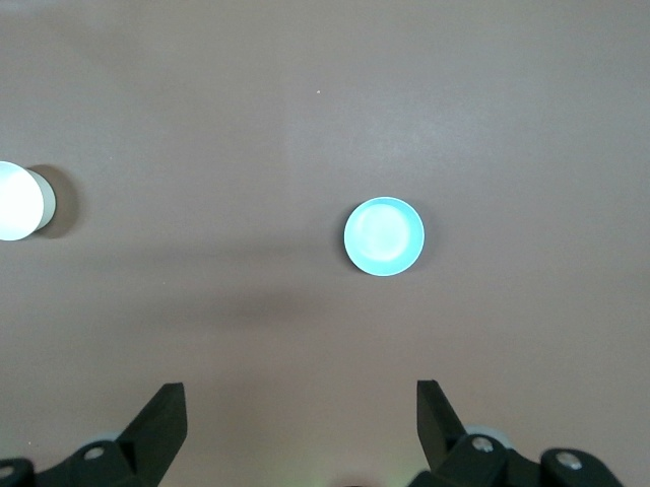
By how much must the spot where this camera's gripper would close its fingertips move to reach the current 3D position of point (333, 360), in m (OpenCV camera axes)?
(0.021, 0.137, 0.505)

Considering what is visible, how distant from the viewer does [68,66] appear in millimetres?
601

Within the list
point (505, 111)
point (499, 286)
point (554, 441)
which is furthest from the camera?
point (554, 441)

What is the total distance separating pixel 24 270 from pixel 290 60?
56.2 cm

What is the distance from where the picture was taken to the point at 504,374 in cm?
66.6

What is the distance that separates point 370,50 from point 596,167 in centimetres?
39.6

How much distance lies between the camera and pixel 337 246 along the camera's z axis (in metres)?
0.64

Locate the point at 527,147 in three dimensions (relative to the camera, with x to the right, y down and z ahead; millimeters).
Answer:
(310, -151, 605)

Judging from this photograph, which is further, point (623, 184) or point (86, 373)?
point (86, 373)

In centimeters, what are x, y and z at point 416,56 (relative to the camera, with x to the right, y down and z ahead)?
(13.4, -28.4, 58.7)

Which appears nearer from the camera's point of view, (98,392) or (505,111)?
(505,111)

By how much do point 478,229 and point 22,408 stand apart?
0.85 m

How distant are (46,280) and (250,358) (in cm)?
36.9

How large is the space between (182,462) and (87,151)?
22.19 inches

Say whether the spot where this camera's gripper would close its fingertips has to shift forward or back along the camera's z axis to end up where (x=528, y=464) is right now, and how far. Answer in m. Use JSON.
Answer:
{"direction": "back", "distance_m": 0.061}

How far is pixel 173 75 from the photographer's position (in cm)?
60.0

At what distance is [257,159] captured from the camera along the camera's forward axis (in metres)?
0.62

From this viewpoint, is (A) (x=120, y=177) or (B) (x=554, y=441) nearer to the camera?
(A) (x=120, y=177)

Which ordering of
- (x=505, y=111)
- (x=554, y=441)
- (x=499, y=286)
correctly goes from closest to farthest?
(x=505, y=111), (x=499, y=286), (x=554, y=441)

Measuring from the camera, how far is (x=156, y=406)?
130mm

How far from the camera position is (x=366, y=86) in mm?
596

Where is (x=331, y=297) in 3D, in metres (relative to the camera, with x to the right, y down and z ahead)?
(0.007, 0.087, 0.652)

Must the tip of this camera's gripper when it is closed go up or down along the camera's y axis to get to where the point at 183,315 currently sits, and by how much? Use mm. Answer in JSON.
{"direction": "down", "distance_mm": 59}

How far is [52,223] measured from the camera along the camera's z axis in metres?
0.64

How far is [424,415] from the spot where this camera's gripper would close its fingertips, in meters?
0.05

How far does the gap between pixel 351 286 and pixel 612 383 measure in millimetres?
477

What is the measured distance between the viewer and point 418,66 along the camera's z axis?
589 mm
